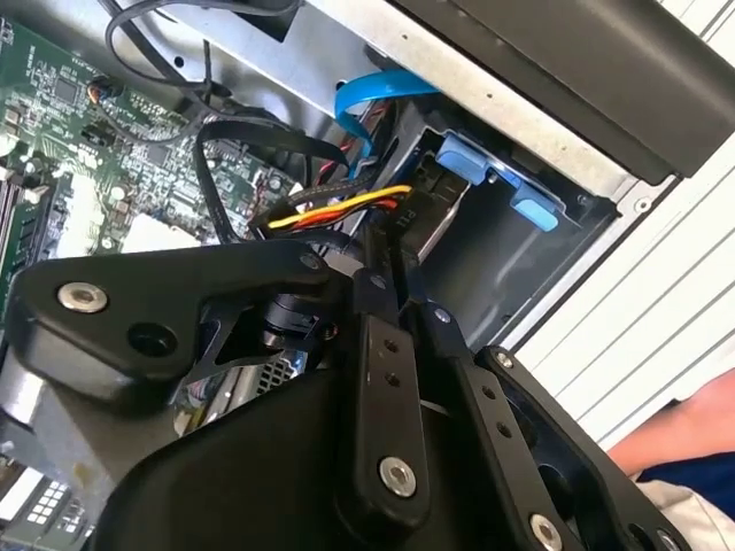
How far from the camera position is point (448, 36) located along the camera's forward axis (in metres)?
0.119

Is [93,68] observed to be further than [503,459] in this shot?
Yes

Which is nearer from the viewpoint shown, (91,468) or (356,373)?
(91,468)

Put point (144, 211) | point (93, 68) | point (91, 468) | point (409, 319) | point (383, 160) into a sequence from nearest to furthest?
point (91, 468)
point (409, 319)
point (383, 160)
point (93, 68)
point (144, 211)

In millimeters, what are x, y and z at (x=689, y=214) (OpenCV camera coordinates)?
(228, -42, 316)

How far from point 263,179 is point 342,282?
0.641ft

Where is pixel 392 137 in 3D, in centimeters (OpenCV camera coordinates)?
(1.0, -5.3, 17.8)

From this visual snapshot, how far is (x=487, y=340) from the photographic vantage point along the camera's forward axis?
0.186 m

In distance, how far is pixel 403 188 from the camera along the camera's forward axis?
0.502 feet

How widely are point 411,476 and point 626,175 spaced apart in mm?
117

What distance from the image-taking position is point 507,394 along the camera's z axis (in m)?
0.111

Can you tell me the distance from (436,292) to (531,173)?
0.103 m

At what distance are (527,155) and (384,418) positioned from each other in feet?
0.357

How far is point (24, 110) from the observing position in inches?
10.89

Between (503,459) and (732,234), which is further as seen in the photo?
(732,234)

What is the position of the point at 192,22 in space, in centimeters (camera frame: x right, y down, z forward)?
(-7.0, -10.1, 18.2)

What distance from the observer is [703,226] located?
1.053ft

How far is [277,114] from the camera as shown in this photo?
0.282 m

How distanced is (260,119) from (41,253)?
0.629 ft

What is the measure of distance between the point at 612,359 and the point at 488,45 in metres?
0.344

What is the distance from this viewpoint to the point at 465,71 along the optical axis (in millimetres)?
123

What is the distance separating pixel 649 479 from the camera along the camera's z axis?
553 mm

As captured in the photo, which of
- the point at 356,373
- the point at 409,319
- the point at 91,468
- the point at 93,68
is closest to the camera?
the point at 91,468
